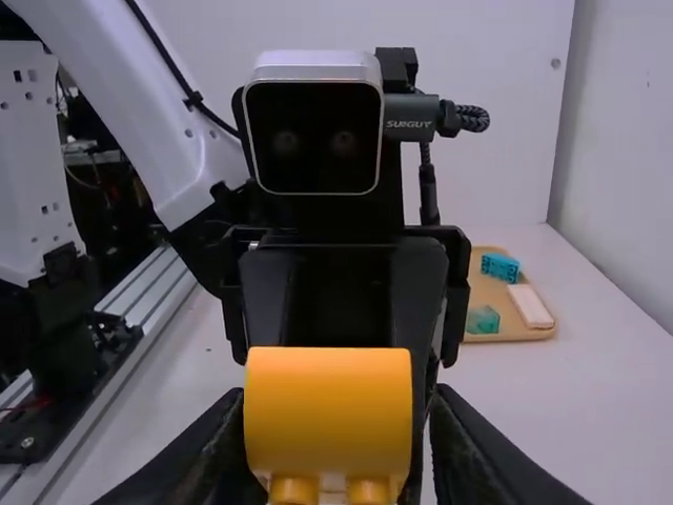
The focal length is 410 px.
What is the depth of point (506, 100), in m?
0.749
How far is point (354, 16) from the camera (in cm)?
69.8
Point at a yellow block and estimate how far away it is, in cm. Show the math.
Location: (328, 410)
Opposite edges: (244, 426), (411, 426)
Apparent span = 411 − 244 = 167 px
Actual span ≈ 3.1 cm
Distance = focal length × actual span / apparent span = 410 × 3.1 / 167 = 7.6 cm
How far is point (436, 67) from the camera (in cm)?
73.0
